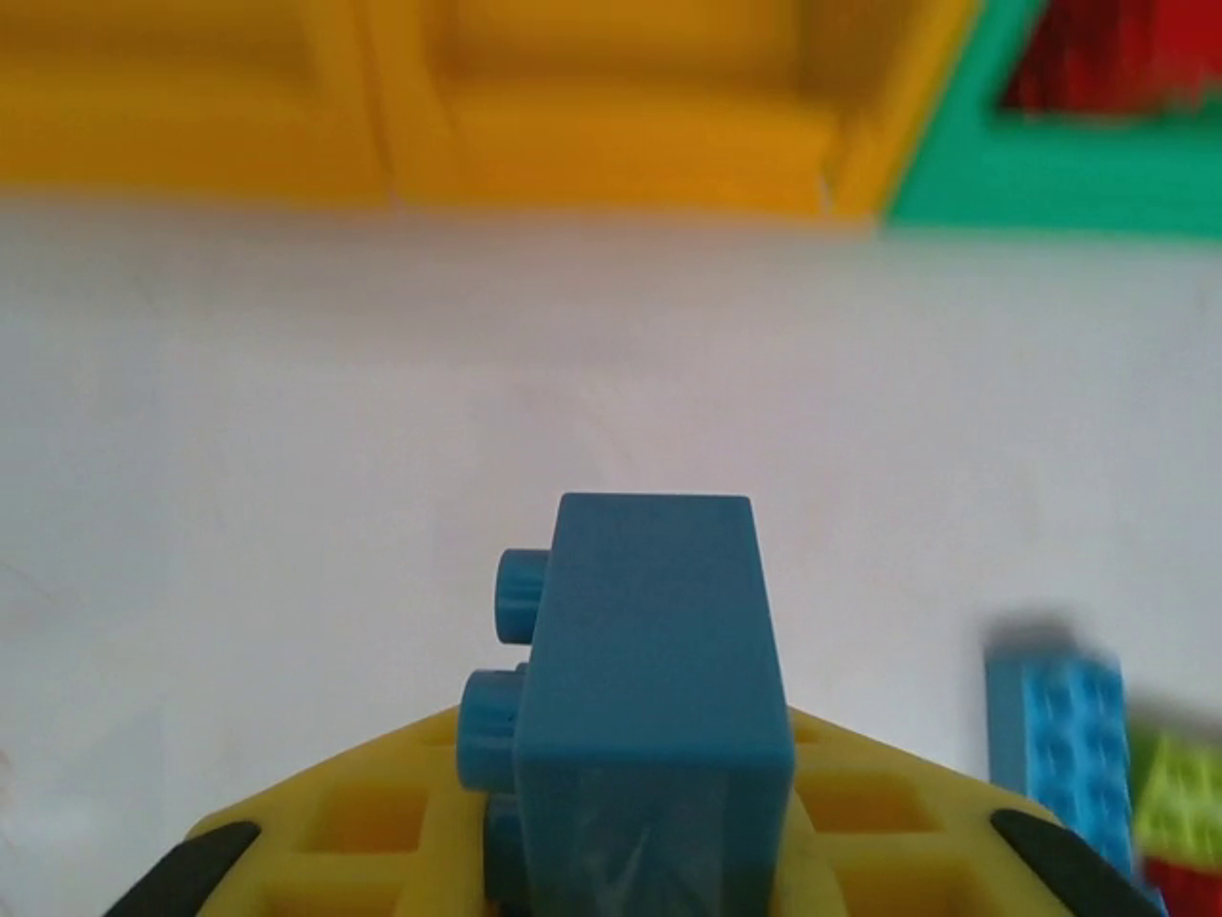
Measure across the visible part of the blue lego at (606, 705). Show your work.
Physical span ≈ 2.5 cm
Edges: (461, 705), (785, 705)
Apparent span = 785 − 461 = 324 px
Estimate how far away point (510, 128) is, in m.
0.166
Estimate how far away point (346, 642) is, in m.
0.211
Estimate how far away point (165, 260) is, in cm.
20.0
